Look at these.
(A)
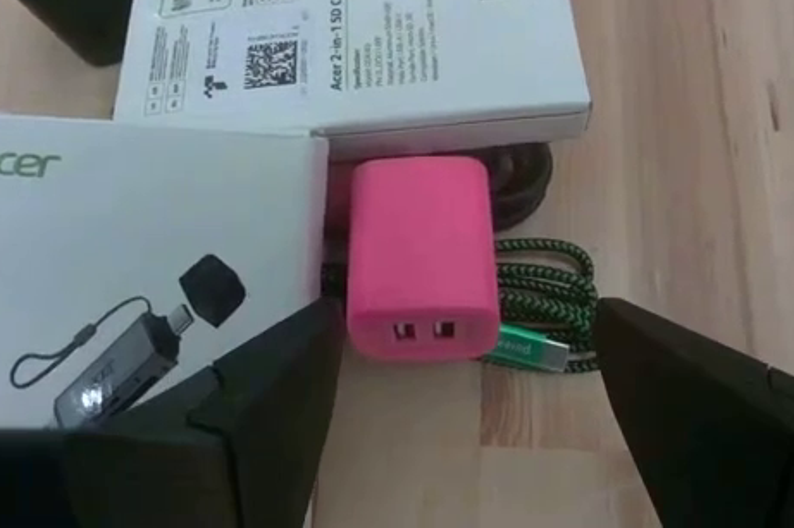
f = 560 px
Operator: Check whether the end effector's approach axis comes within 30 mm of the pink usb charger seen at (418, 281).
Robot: Yes.
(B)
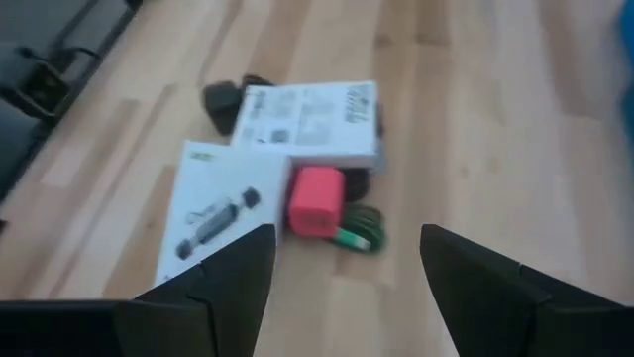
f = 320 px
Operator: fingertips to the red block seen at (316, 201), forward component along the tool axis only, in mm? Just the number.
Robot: 102
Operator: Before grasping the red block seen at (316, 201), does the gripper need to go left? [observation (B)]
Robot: Yes.
